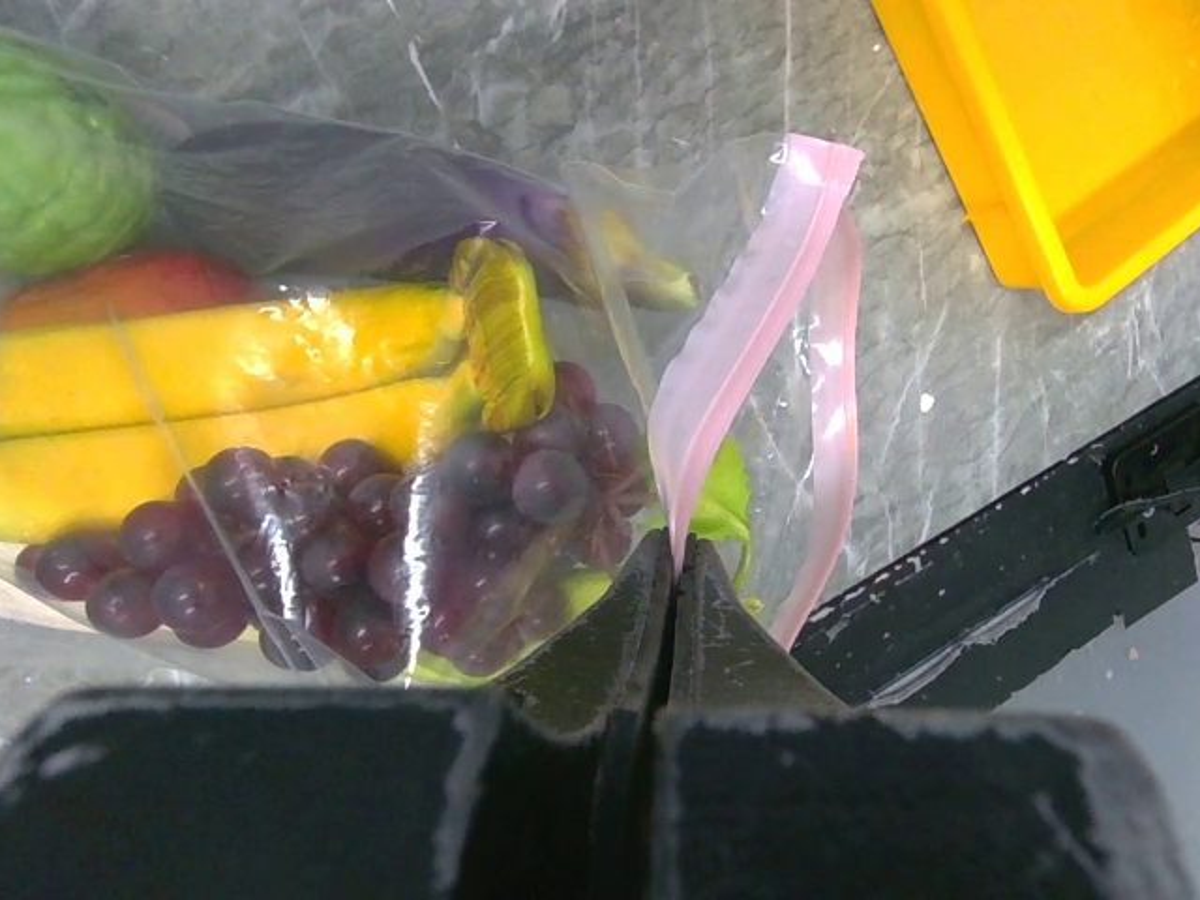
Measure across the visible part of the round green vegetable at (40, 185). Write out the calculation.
Physical span ~ 6.5 cm
Edge pixels: (40, 60), (40, 274)
Span in the image = 274 - 60 = 214 px
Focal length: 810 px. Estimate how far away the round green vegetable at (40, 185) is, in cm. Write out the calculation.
Depth = focal length * physical span / span in the image = 810 * 6.5 / 214 = 24.6 cm
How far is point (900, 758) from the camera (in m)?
0.033
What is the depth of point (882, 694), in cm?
45.2
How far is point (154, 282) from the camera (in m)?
0.256
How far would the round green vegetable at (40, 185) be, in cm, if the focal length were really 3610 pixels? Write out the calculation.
Depth = focal length * physical span / span in the image = 3610 * 6.5 / 214 = 109.6 cm
